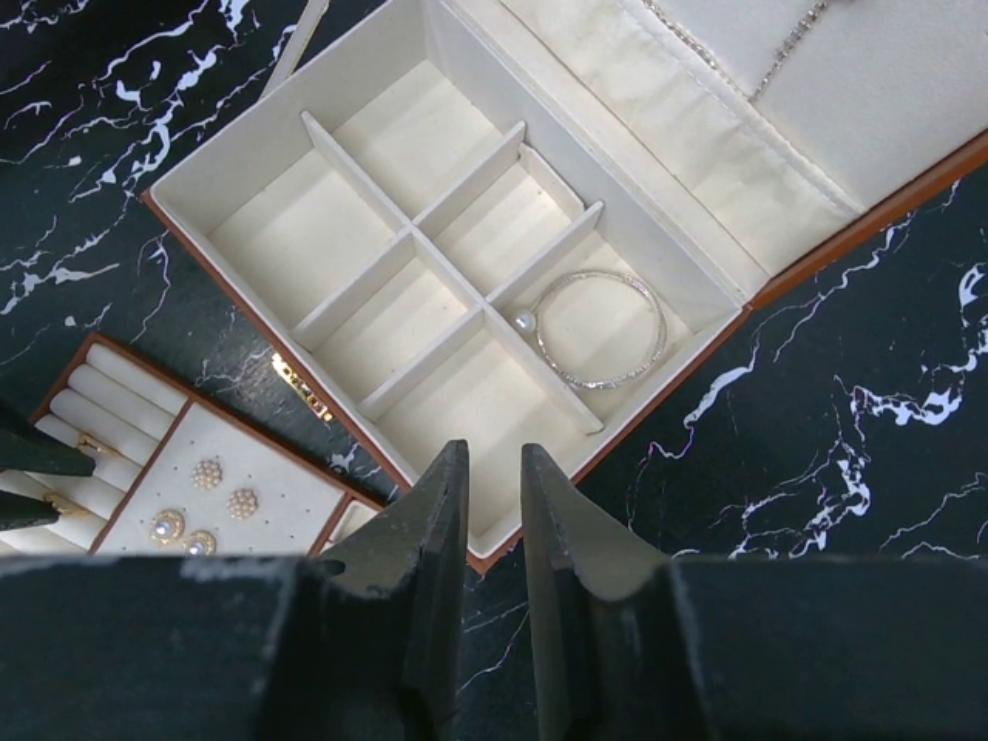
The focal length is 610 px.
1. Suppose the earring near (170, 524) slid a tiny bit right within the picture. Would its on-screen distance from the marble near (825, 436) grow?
no
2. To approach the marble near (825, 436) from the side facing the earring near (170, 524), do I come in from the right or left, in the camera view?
left
